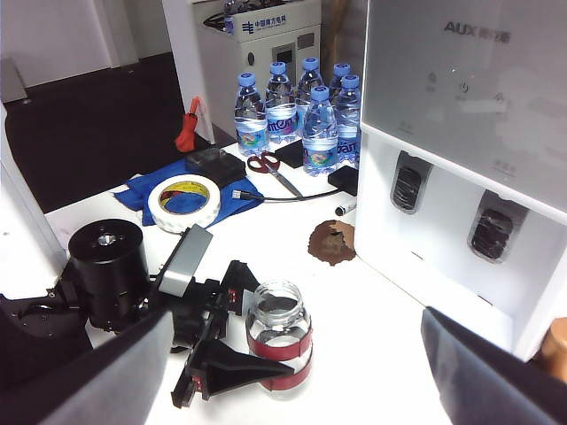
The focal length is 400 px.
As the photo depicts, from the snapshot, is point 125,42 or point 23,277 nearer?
point 23,277

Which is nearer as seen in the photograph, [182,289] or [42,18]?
[182,289]

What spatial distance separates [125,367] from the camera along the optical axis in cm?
8.4

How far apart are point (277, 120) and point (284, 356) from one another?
59.7 centimetres

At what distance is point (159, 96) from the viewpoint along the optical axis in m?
3.198

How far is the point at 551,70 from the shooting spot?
0.283 meters

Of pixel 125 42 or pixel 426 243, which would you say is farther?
pixel 125 42

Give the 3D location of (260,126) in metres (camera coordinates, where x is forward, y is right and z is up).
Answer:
(0.818, -0.057, 0.173)

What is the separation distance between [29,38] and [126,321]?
12.333ft

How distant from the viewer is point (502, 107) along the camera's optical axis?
32.2cm

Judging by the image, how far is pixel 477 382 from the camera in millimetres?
83

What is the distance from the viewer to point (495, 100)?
1.066 ft

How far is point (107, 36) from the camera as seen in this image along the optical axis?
3551 mm

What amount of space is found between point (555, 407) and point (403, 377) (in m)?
0.425

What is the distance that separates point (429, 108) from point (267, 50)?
5.572ft

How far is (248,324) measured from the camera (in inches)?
15.13

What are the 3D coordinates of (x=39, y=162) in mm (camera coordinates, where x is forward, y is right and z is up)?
(2549, -1568, 309)
